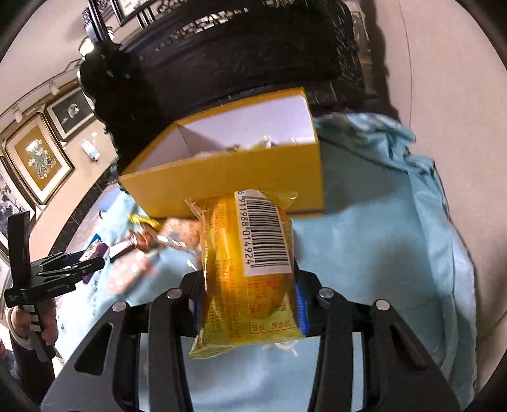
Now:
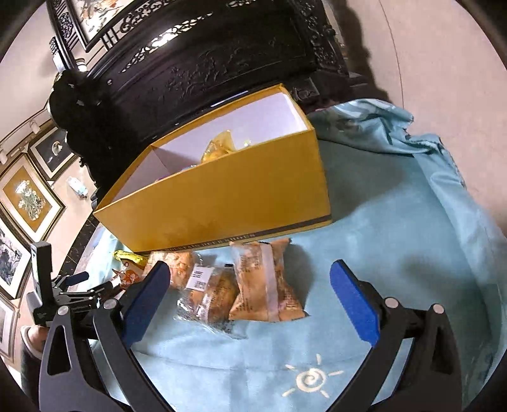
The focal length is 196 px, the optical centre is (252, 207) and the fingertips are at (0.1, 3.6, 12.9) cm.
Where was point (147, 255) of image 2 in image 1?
[162, 221]
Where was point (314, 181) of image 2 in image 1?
[312, 179]
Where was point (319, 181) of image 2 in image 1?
[316, 180]
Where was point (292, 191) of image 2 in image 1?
[294, 185]
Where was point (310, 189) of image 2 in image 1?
[308, 185]
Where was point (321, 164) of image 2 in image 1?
[321, 171]
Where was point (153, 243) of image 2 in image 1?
[170, 211]
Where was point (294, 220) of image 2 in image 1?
[292, 208]
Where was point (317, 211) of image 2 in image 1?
[311, 205]
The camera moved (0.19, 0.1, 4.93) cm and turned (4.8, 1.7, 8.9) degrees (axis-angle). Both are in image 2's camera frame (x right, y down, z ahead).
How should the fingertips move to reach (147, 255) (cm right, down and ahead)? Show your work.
Match in image 1: (162, 221)
Lens distortion: too large to triangulate
Depth by eye ~ 29.3 cm
Right of the camera ~ -18.0 cm
Down from the camera ~ 8.3 cm
From the fingertips = (right, down, depth) - fingertips = (-18.0, 8.3, 29.3) - (0.1, 3.6, 12.9) = (-18.1, 4.7, 16.4) cm
Between the fingers? no
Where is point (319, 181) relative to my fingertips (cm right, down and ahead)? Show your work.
Match in image 1: (316, 180)
Lens distortion: small
Corrected for the turn = (316, 180) rotated by (-4.8, -1.7, -8.9) degrees = (305, 188)
Parallax in x = 305 - 319 = -14 px
Pixels from centre = 305 - 252 = 53 px
Depth = (focal length * move right - pixels from centre * move ahead) / parallax = (196 * 0.19 - 53 * 4.93) / (-14) = (37.24 - 261.29) / (-14) = -224.05 / (-14) = 16.0 cm
Right of the camera ~ 5.8 cm
Down from the camera ~ -2.3 cm
From the fingertips = (right, down, depth) - fingertips = (5.8, -2.3, 16.0) - (0.1, 3.6, 12.9) = (5.7, -5.9, 3.1) cm
Between the fingers? no
